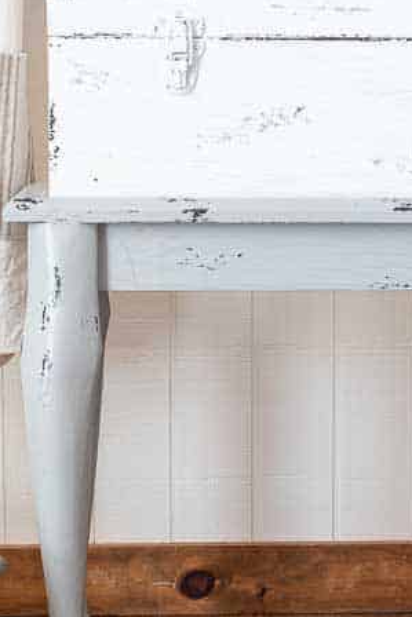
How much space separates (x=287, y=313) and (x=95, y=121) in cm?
63

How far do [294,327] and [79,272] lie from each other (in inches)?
24.7

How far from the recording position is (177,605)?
191cm

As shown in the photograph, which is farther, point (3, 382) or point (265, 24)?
point (3, 382)

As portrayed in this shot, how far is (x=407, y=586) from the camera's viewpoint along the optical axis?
1915 mm

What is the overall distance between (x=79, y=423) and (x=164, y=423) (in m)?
0.57

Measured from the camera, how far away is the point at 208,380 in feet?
6.28

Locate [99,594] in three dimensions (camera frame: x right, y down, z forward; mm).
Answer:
(-140, 378, 1906)

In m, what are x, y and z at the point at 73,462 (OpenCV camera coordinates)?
(-0.12, 0.14, 1.36)

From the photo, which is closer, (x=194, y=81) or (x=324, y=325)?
(x=194, y=81)

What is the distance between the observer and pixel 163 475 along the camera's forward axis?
1917mm

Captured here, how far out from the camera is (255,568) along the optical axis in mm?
1912

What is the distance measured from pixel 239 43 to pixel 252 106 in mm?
60

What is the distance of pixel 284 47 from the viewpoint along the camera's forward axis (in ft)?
4.45

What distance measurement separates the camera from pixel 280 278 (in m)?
1.34

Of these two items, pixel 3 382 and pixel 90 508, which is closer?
pixel 90 508

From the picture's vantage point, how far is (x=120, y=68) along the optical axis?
1.35 metres

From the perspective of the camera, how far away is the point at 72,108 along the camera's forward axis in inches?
53.1

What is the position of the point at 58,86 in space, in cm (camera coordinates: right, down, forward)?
(-14, -21, 135)

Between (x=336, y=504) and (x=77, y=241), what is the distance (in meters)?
0.74

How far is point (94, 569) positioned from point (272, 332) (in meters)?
0.39
